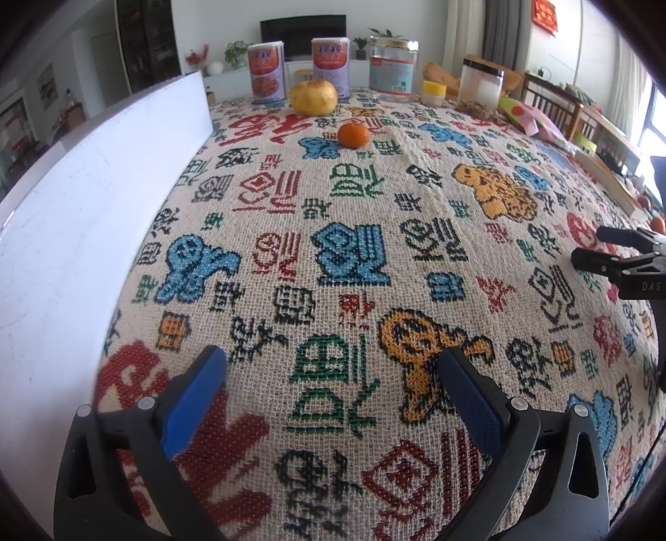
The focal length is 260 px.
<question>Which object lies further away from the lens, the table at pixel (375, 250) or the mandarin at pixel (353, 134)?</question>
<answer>the mandarin</answer>
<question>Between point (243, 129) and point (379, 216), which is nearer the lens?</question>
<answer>point (379, 216)</answer>
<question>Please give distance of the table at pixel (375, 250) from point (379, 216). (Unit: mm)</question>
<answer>around 32 mm</answer>
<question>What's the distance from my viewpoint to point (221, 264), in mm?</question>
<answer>around 145 mm</answer>
